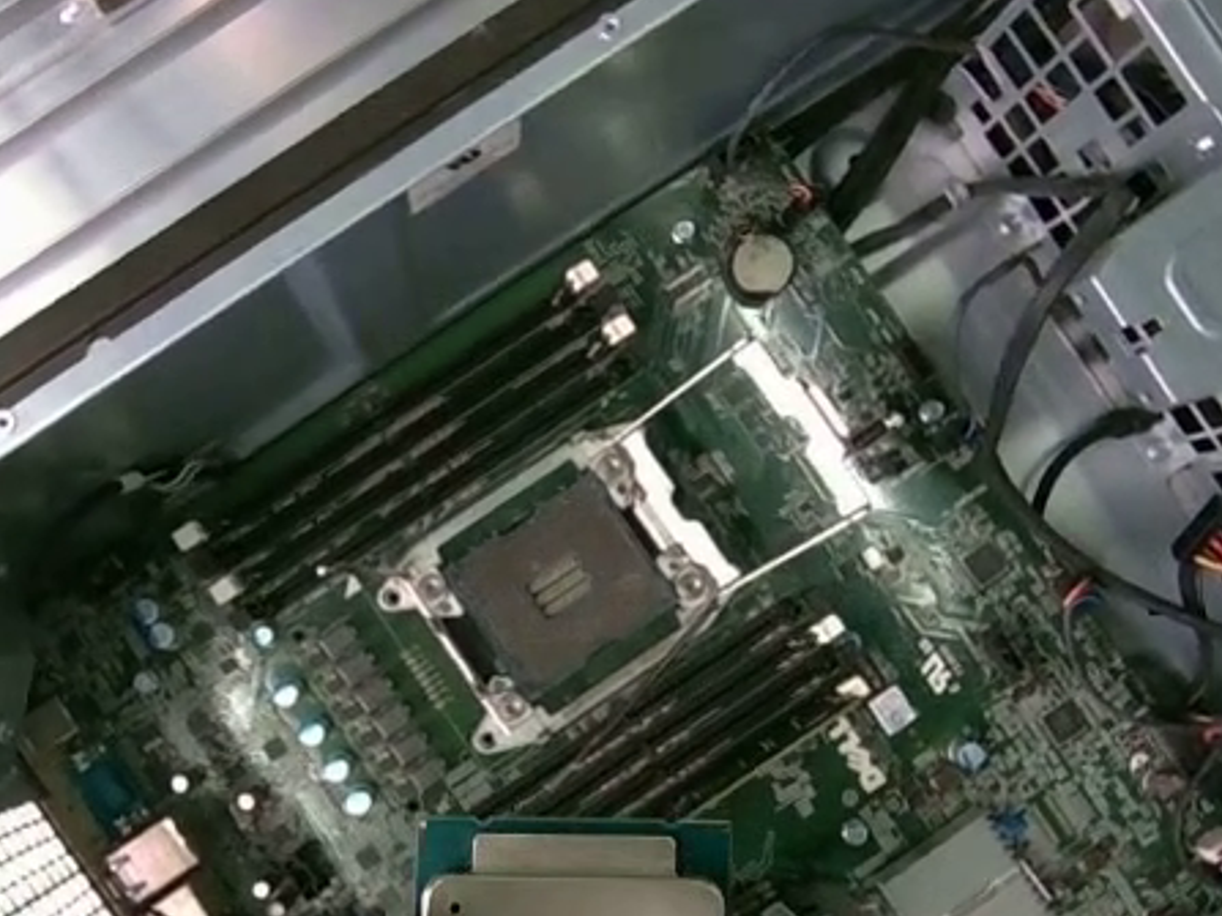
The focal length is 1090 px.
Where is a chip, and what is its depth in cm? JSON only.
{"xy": [559, 586], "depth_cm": 35.1}
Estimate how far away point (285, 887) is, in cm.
34.8
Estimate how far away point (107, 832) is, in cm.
33.6
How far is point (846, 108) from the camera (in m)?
0.37
